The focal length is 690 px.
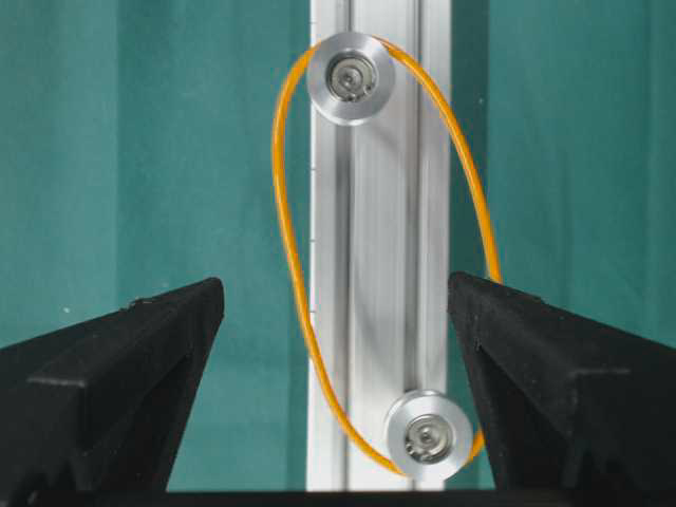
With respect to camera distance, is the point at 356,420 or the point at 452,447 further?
the point at 356,420

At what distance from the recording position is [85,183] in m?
0.318

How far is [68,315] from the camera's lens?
1.054 ft

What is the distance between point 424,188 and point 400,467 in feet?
0.388

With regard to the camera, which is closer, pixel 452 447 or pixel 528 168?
pixel 452 447

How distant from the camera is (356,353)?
29.8 centimetres

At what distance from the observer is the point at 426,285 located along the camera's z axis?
0.302 metres

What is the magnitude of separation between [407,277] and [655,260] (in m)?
0.125

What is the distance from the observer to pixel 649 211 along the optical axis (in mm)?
326

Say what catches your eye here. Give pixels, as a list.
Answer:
- rubber band (290, 265)

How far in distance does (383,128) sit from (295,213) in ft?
0.194

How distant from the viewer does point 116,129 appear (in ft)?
1.042

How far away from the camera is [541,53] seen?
322 mm

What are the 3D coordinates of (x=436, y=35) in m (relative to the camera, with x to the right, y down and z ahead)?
(0.045, -0.099, 0.297)

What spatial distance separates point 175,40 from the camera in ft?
1.038

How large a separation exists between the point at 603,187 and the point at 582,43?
68 mm

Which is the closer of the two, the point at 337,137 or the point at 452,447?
the point at 452,447

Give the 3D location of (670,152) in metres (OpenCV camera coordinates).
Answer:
(0.159, -0.053, 0.324)
